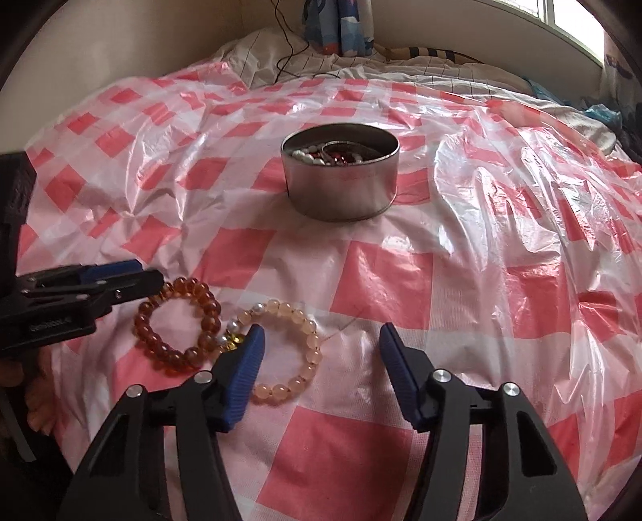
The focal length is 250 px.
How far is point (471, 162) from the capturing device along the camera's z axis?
0.218 meters

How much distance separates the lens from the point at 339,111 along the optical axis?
1.169ft

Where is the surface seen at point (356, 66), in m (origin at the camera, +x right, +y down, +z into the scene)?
(0.111, -0.652, 0.590)

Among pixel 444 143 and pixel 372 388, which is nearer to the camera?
pixel 372 388

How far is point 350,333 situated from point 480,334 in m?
0.072

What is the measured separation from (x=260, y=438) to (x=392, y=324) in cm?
8.4

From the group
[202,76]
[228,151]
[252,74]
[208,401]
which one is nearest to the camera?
[208,401]

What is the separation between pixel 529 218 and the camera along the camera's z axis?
0.151 metres

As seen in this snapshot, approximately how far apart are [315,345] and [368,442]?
2.26 inches

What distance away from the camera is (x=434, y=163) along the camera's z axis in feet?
0.685

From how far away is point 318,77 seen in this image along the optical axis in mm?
530

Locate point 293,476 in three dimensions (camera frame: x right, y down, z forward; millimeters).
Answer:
(-13, 89, 78)

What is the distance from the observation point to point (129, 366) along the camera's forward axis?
0.111 metres

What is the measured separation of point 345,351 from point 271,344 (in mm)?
39

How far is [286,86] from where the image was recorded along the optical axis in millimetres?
510

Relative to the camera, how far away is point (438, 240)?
156mm

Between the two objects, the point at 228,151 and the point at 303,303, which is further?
the point at 228,151

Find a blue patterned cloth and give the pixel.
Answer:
(341, 28)
